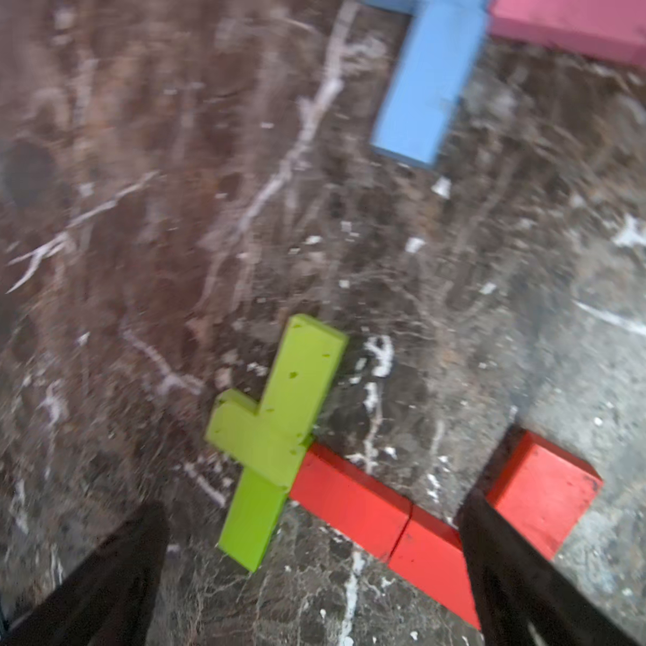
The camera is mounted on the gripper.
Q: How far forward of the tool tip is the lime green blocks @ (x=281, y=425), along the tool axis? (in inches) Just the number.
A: 3.6
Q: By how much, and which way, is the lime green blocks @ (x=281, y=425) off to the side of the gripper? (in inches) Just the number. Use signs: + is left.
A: +0.7
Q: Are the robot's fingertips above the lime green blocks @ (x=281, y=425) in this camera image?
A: no
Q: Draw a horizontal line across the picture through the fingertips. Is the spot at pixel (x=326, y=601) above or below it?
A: below
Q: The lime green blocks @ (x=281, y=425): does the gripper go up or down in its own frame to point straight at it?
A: down
